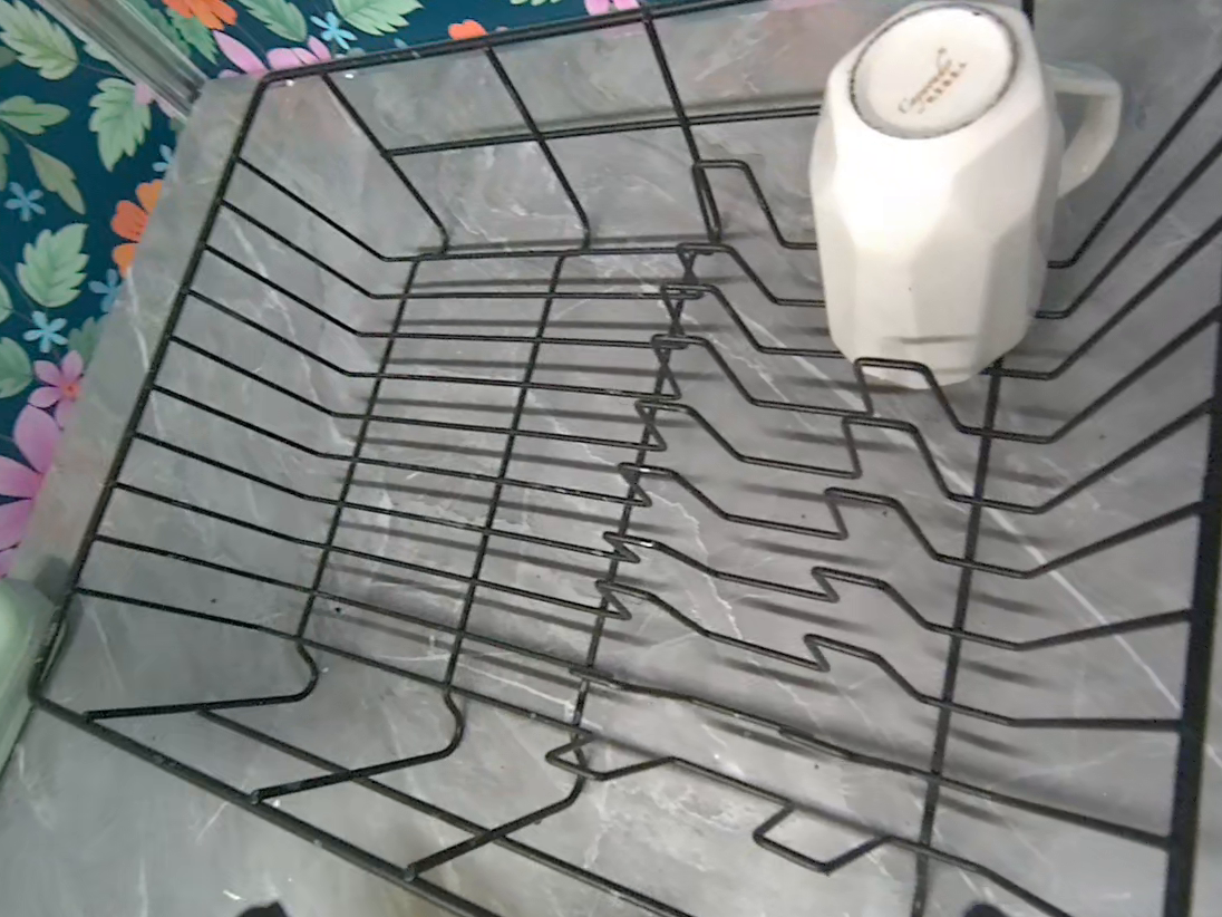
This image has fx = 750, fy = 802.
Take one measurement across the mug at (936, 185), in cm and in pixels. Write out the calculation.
Physical size: about 8.1 cm
Edge pixels: (816, 130), (1049, 237)
Size in the image = sqrt((1049 - 816)^2 + (237 - 130)^2) = 256 px
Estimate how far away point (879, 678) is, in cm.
31.2
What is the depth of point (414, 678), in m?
0.410
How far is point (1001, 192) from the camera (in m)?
0.219
